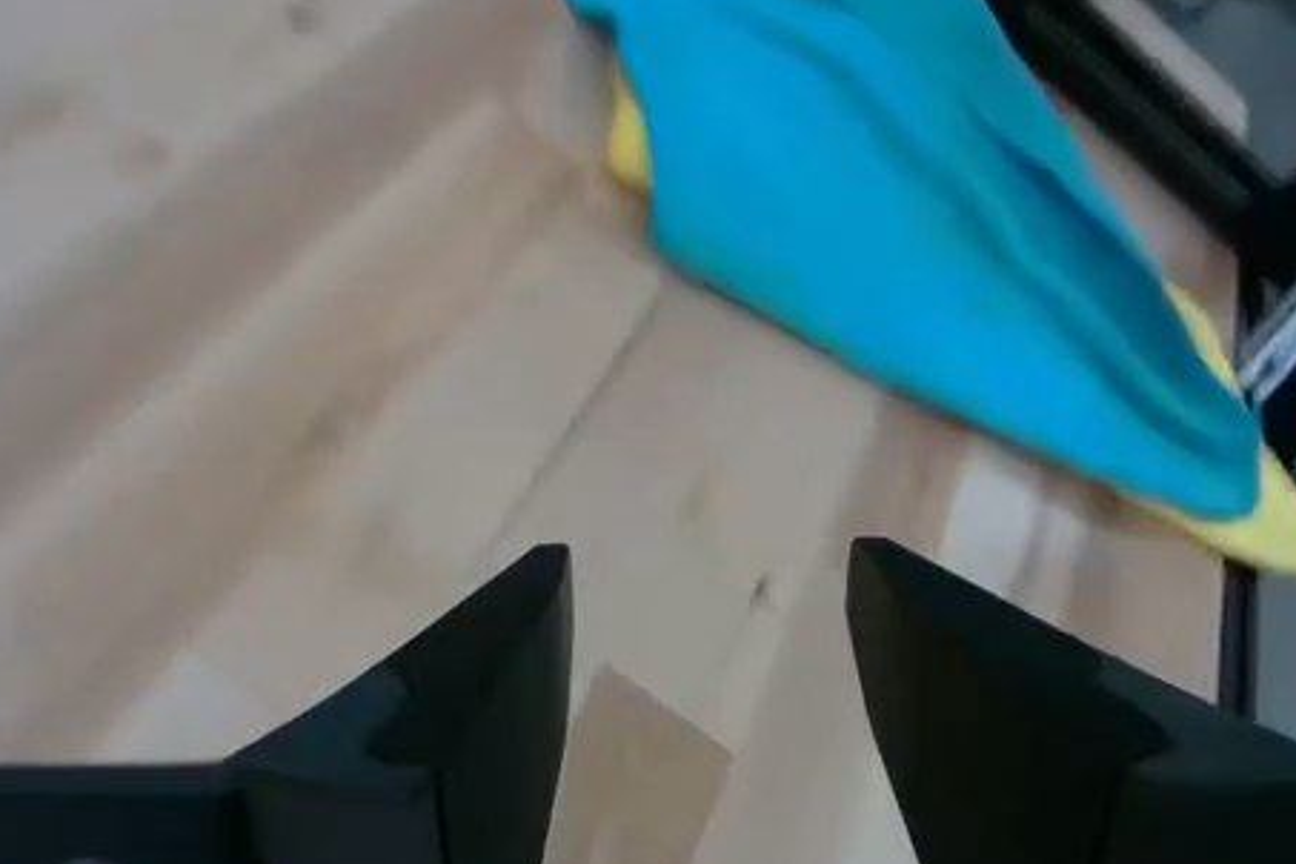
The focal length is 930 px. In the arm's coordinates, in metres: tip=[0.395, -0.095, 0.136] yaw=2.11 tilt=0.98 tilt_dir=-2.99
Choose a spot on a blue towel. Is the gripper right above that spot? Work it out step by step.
Blue towel: pixel (882, 201)
Where the gripper would land: (374, 765)
Offset right in the image ≈ 0.166 m
Offset up in the image ≈ 0.223 m
Image right, in the arm's axes = (cos(yaw), sin(yaw)) = (cos(2.11), sin(2.11)) = (-0.513, 0.858)
Image up, in the arm's axes = (-sin(yaw), cos(yaw)) = (-0.858, -0.513)
Move = offset right × image right + offset up × image up = 0.166 × (-0.513, 0.858) + 0.223 × (-0.858, -0.513) = (-0.276, 0.028) m
New position = tip + move = (0.395, -0.095) + (-0.276, 0.028) = (0.119, -0.067) m
Length of the move = √((-0.276)² + 0.028²) = 0.277 m
Lined up (within 0.02 m)? 0.277 ≥ 0.02, so no
